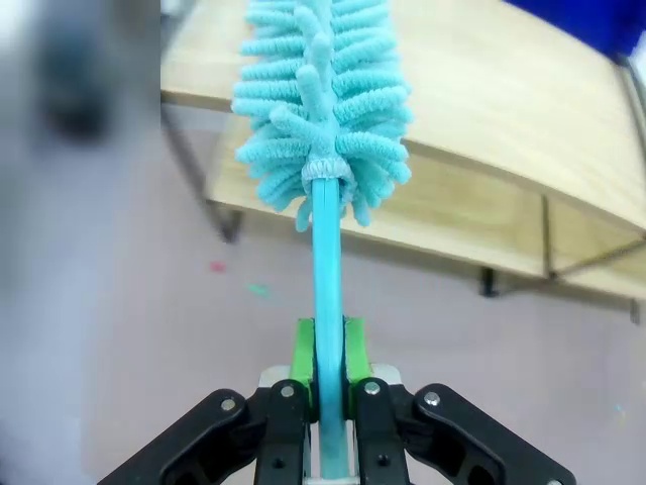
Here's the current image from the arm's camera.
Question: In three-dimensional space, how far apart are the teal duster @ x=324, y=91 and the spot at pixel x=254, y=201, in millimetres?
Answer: 262 millimetres.

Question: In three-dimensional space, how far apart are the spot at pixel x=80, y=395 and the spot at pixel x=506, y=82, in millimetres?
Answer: 656 millimetres.

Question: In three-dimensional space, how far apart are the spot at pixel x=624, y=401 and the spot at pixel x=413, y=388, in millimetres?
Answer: 494 millimetres.

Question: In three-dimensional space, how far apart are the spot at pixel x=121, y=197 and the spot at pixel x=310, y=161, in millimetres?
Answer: 515 millimetres.

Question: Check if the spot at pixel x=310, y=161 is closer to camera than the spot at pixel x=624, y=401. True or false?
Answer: True.

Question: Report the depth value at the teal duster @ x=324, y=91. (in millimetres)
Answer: 123 millimetres.

